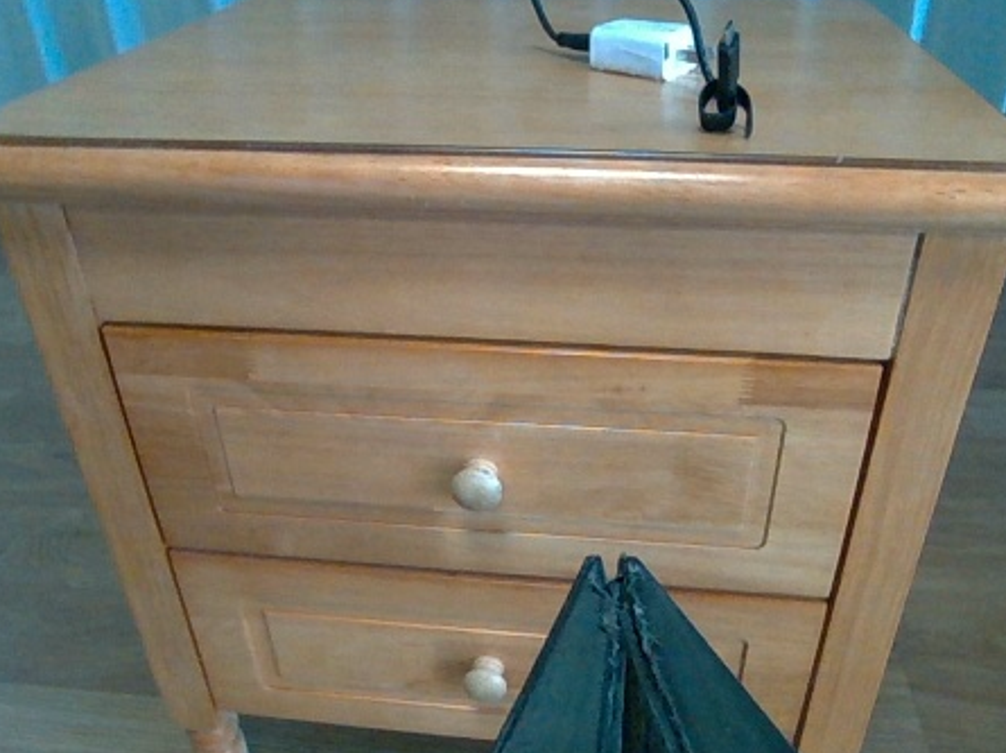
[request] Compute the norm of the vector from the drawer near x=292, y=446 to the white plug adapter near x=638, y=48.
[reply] 26.9 cm
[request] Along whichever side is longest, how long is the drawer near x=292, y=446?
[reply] 36.7 cm
